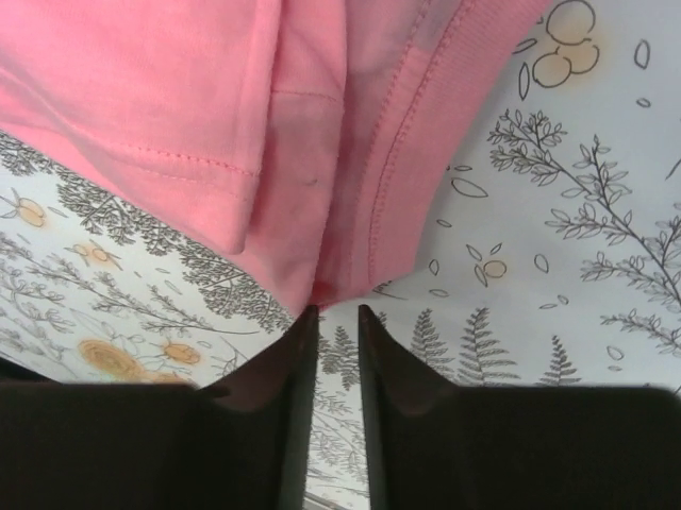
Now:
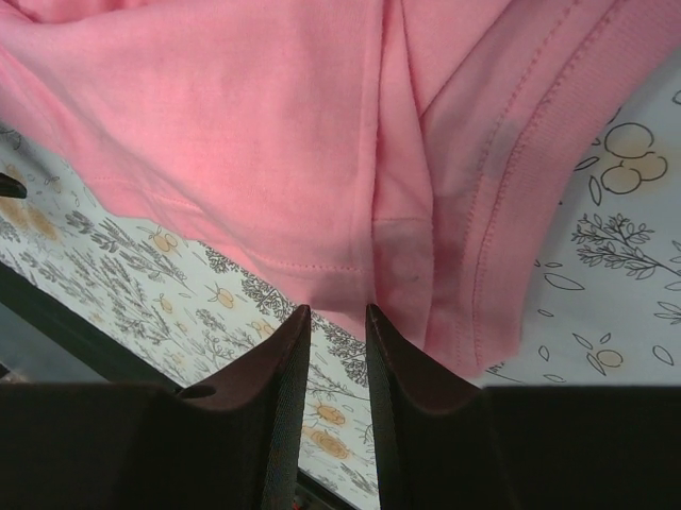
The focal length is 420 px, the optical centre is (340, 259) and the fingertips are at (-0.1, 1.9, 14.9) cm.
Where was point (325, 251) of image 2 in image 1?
[197, 131]
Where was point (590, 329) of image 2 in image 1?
[483, 240]
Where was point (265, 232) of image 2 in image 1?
[106, 93]
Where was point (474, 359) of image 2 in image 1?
[365, 278]
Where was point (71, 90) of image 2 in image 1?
out of view
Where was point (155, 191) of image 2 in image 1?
out of view
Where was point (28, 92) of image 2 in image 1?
out of view
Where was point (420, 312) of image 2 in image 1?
[314, 229]
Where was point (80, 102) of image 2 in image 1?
out of view
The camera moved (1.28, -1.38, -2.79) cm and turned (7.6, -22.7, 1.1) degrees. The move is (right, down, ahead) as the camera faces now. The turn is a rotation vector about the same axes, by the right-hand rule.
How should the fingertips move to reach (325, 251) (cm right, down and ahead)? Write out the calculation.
Match in image 1: (197, 131)
Lens distortion: small
With the camera's turn undone = (197, 131) rotated by (-7.6, 22.7, -1.1) degrees = (369, 196)
Shift in y = 196 - 251 = -55 px
Pixels from centre = 196 - 259 = -63 px
Depth = (focal length * move down - pixels from centre * move ahead) / shift = (420 * (-1.38) - (-63) * (-2.79)) / (-55) = (-579.6 - 175.77) / (-55) = -755.37 / (-55) = 13.7 cm
Right of the camera = (x - centre x) * depth / focal length = (325 - 340) * 13.7 / 420 = -0.5 cm
Down from the camera = (y - centre y) * depth / focal length = (251 - 259) * 13.7 / 420 = -0.3 cm
Offset = (right, down, depth) - fingertips = (-0.5, -0.3, 13.7) - (-0.1, 1.9, 14.9) = (-0.4, -2.2, -1.2) cm
Is that point where the fingertips would close? no
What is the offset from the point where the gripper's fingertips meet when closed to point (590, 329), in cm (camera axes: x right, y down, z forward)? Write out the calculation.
Match in image 1: (483, 240)
Lens distortion: small
With the camera's turn undone = (483, 240) rotated by (-7.6, 22.7, -1.1) degrees = (713, 294)
Shift in x = 713 - 590 = 123 px
Pixels from centre = 713 - 340 = 373 px
Depth = (focal length * move right - pixels from centre * move ahead) / shift = (420 * 1.28 - 373 * (-2.79)) / 123 = (537.6 - (-1040.67)) / 123 = 1578.27 / 123 = 12.8 cm
Right of the camera = (x - centre x) * depth / focal length = (590 - 340) * 12.8 / 420 = 7.6 cm
Down from the camera = (y - centre y) * depth / focal length = (329 - 259) * 12.8 / 420 = 2.1 cm
Offset = (right, down, depth) - fingertips = (7.6, 2.1, 12.8) - (-0.1, 1.9, 14.9) = (7.7, 0.2, -2.1) cm
Is that point where the fingertips would close? no
